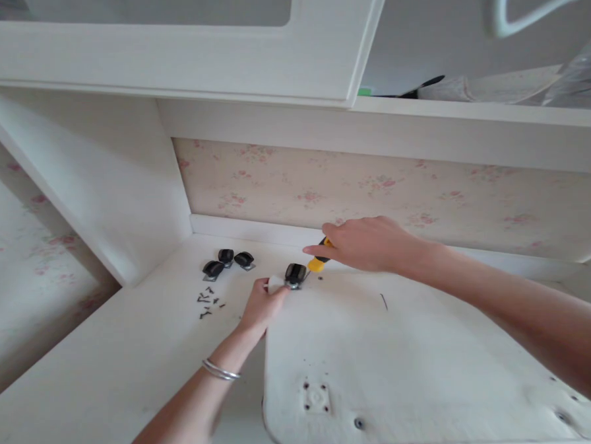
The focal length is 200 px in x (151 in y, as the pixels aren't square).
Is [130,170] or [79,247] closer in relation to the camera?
[130,170]

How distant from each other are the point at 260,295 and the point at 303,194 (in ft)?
1.20

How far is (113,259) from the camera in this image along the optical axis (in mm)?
424

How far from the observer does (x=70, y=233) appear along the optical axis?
40.7 cm

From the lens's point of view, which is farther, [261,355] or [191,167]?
[191,167]

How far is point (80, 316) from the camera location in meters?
0.48

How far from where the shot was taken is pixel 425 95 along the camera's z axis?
0.27 m

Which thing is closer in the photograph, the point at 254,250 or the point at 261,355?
the point at 261,355

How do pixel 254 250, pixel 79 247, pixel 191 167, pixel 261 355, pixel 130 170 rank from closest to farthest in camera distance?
1. pixel 261 355
2. pixel 130 170
3. pixel 79 247
4. pixel 191 167
5. pixel 254 250

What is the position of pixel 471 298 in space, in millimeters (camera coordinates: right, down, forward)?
(142, 81, 179)

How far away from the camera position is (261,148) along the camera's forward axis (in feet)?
1.63

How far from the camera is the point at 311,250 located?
29.6 cm

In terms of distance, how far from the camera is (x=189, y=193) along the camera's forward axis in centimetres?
64.1

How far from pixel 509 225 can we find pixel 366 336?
0.60m

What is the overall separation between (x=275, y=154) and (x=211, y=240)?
409mm

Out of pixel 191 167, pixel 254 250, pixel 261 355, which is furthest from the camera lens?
pixel 254 250

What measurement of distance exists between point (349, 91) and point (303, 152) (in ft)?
1.16

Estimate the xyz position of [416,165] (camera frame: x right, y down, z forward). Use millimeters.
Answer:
(290, -179, 504)

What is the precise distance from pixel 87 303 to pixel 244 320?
1.550ft

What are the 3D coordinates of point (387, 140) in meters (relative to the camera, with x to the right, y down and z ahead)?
(0.206, -0.242, 0.468)

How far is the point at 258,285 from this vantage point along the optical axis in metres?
0.42

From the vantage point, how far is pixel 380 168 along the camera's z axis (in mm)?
516

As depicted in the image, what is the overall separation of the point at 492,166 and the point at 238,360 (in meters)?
0.72
